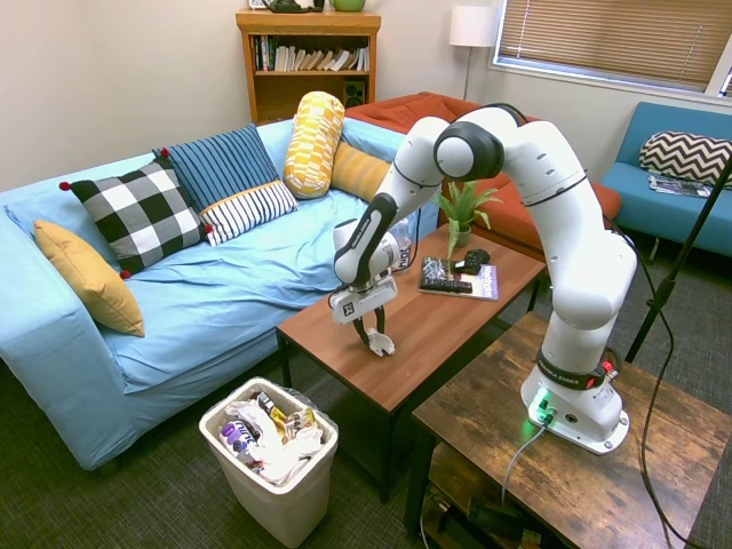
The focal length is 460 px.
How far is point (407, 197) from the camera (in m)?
0.931
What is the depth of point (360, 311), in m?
1.215
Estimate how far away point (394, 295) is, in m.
1.268
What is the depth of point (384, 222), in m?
0.949
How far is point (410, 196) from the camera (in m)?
0.931
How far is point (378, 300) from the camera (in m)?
1.240
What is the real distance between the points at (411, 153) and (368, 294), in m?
0.446
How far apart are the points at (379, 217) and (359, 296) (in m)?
0.313
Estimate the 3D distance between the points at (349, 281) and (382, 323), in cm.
26.6
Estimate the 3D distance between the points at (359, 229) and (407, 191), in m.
0.136
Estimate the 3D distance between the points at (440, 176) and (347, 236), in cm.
31.2
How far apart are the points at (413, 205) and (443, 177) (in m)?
0.081
